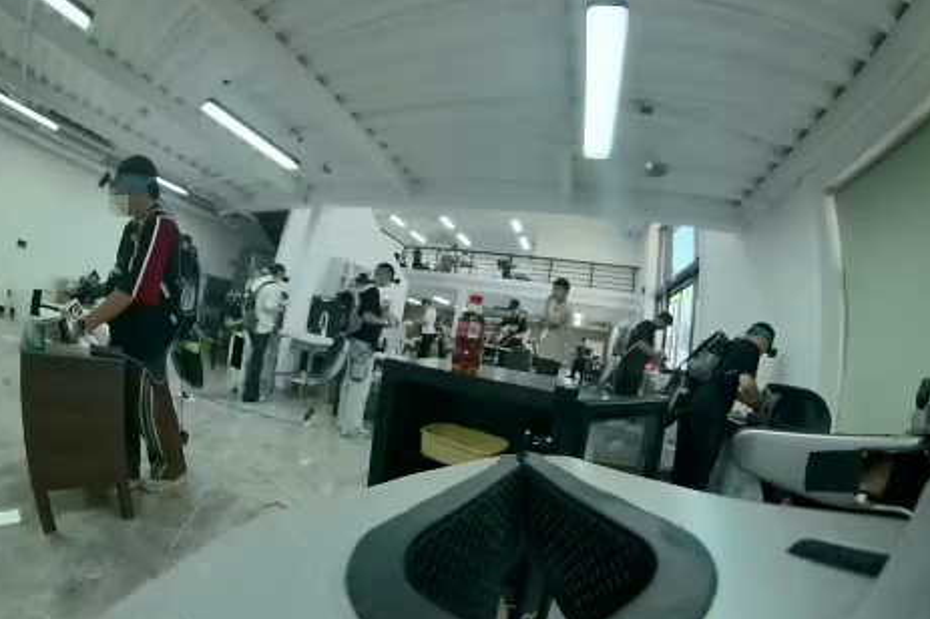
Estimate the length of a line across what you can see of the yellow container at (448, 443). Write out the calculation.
Real size ~ 16.6 cm
Edges: (422, 444), (507, 444)
Apparent size = 507 - 422 = 85 px
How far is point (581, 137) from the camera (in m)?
2.168
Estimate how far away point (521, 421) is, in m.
0.604
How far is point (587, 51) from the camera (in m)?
1.199
